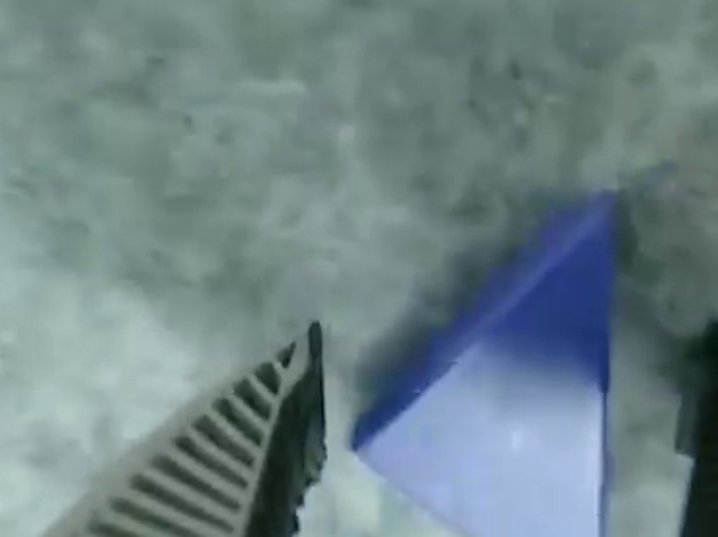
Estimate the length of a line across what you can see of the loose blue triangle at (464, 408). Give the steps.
Actual span ~ 3.5 cm
Opposite edges: (371, 405), (608, 413)
Apparent span = sqrt((608 - 371)**2 + (413 - 405)**2) = 237 px
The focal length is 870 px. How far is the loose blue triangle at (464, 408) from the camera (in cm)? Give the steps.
Depth = focal length * actual span / apparent span = 870 * 3.5 / 237 = 12.8 cm
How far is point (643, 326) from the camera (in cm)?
12.7
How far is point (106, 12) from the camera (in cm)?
11.2
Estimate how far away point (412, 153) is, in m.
0.118
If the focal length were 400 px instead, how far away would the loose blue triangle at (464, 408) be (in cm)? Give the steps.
Depth = focal length * actual span / apparent span = 400 * 3.5 / 237 = 5.9 cm
